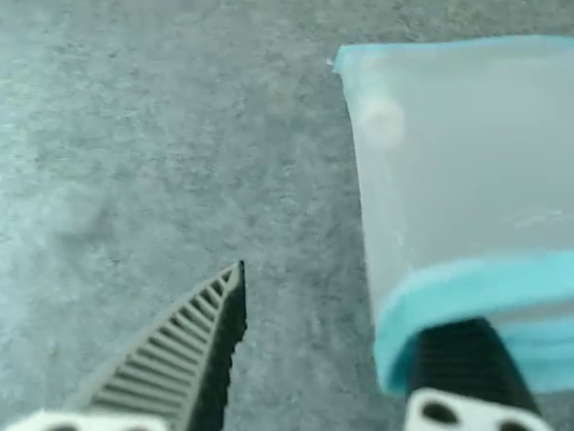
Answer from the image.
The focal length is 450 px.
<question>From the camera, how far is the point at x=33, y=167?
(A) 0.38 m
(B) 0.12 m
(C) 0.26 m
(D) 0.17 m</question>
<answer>C</answer>
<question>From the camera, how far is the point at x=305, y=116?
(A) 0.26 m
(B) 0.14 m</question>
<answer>A</answer>
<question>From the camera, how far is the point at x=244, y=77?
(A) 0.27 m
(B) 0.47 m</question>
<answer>A</answer>
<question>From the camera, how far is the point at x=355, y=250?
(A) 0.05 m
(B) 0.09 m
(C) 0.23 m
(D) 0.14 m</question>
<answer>C</answer>
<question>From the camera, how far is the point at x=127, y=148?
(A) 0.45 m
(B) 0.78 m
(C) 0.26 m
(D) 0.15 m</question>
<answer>C</answer>
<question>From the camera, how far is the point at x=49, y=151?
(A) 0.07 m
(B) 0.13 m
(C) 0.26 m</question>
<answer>C</answer>
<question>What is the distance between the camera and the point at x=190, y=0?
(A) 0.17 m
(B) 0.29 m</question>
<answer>B</answer>
